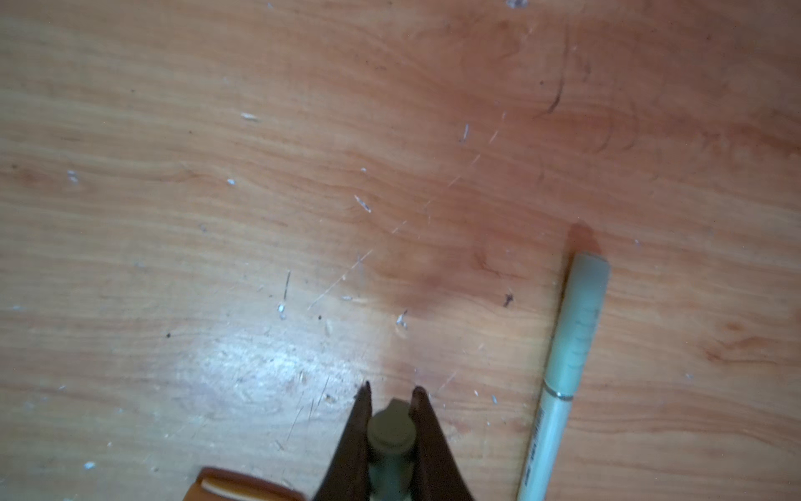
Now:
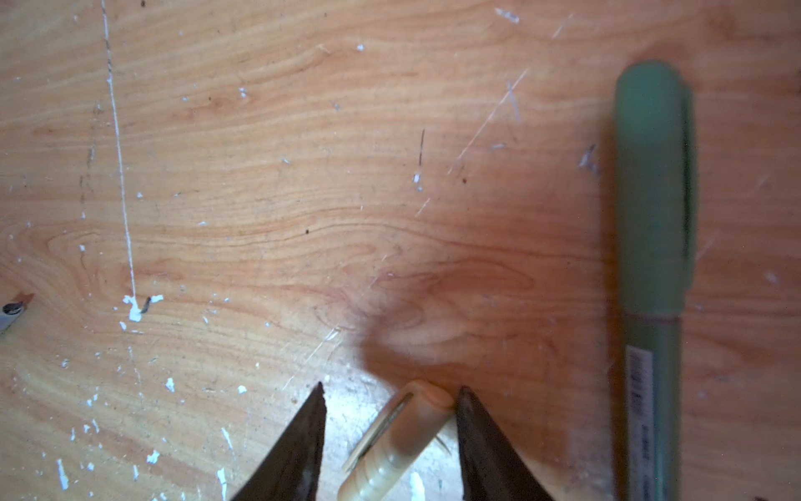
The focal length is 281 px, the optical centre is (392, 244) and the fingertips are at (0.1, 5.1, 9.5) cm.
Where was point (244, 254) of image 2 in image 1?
[86, 347]
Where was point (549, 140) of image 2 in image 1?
[381, 301]
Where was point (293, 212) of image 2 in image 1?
[151, 315]
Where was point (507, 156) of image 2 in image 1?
[352, 306]
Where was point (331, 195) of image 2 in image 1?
[196, 307]
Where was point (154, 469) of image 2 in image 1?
out of view
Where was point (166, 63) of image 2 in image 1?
out of view
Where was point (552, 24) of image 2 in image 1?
[392, 223]
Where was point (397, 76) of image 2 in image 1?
[268, 221]
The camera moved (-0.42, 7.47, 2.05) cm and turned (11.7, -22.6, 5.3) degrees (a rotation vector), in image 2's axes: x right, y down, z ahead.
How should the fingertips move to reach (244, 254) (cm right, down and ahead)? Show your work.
In image 1: (86, 347)
Lens distortion: small
Without the rotation = (86, 347) rotated by (-11.7, 22.6, -5.3) degrees = (257, 399)
Disparity in y = 399 − 254 = 145 px
Pixels from centre = 399 − 244 = 155 px
Depth = (focal length × move down − pixels from centre × move ahead) ÷ disparity = (281 × 7.47 − 155 × 2.05) ÷ 145 = (2099.07 − 317.75) ÷ 145 = 1781.32 ÷ 145 = 12.3 cm
Right of the camera = (x − centre x) × depth ÷ focal length = (244 − 392) × 12.3 ÷ 281 = -6.5 cm
Down from the camera = (y − centre y) × depth ÷ focal length = (254 − 244) × 12.3 ÷ 281 = 0.4 cm
Offset = (right, down, depth) − fingertips = (-6.5, 0.4, 12.3) − (0.1, 5.1, 9.5) = (-6.6, -4.7, 2.8) cm
Between the fingers? no
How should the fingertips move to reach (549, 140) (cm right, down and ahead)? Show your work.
In image 1: (381, 301)
Lens distortion: small
Without the rotation = (381, 301) rotated by (-11.7, 22.6, -5.3) degrees = (509, 367)
Disparity in y = 367 − 140 = 227 px
Pixels from centre = 367 − 244 = 123 px
Depth = (focal length × move down − pixels from centre × move ahead) ÷ disparity = (281 × 7.47 − 123 × 2.05) ÷ 227 = (2099.07 − 252.15) ÷ 227 = 1846.92 ÷ 227 = 8.1 cm
Right of the camera ≈ 4.6 cm
Down from the camera ≈ -2.8 cm
Offset = (right, down, depth) − fingertips = (4.6, -2.8, 8.1) − (0.1, 5.1, 9.5) = (4.5, -7.9, -1.4) cm
Between the fingers? no
